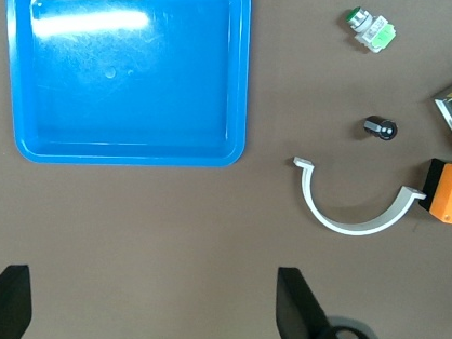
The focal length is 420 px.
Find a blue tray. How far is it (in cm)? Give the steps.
Position in the image: (129, 64)
Opposite edges: (9, 69), (246, 70)
Apparent size = √((246 - 9)² + (70 - 69)²) = 237 px
Physical size ≈ 33.0 cm
Distance from the camera = focal length × physical size / apparent size = 420 × 33.0 / 237 = 58.5 cm
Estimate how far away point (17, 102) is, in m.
0.590
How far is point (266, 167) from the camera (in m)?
0.633
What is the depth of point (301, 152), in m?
0.627
